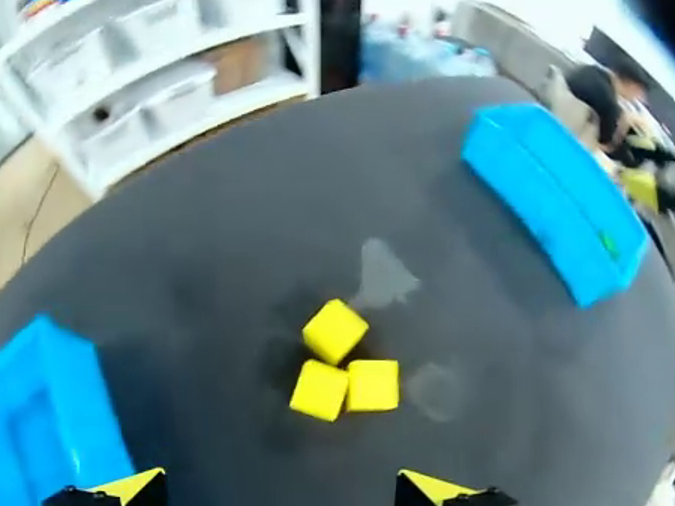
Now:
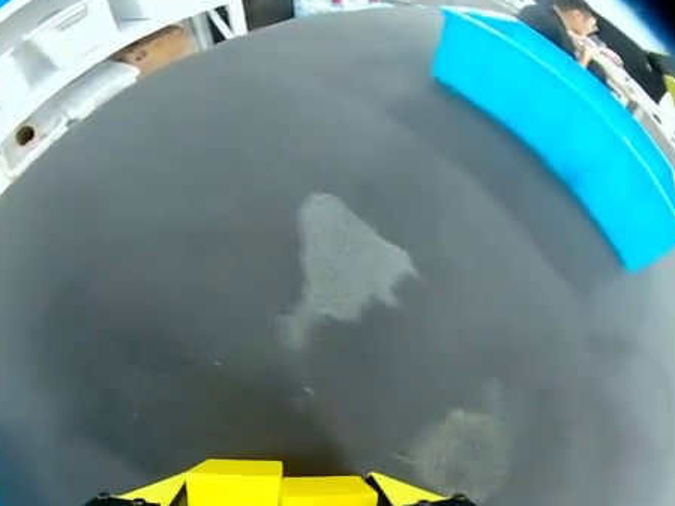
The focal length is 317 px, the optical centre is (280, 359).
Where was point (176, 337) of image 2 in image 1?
[288, 300]
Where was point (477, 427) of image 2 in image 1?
[444, 377]
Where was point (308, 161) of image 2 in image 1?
[370, 215]
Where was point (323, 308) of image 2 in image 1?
[368, 300]
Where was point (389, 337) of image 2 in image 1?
[400, 320]
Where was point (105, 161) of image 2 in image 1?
[237, 179]
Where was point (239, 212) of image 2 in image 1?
[329, 239]
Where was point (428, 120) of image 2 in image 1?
[450, 193]
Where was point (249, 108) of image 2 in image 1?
[338, 168]
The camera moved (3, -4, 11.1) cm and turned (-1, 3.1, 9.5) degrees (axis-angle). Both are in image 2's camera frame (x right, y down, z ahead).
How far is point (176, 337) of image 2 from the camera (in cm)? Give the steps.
Match in image 1: (288, 300)
Lens distortion: small
Without the rotation = (288, 300) rotated by (1, -3.1, -9.5) degrees = (261, 295)
Disparity in x = 261 - 176 = 85 px
Pixels from centre = 261 - 280 = -19 px
Depth = (focal length * move right - pixels from centre * move ahead) / disparity = (317 * 3 - (-19) * 11.1) / 85 = (951 - (-210.9)) / 85 = 1161.9 / 85 = 13.7 cm
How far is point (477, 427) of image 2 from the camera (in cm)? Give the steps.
Match in image 1: (444, 377)
Lens distortion: too large to triangulate
Estimated depth ~ 11.5 cm
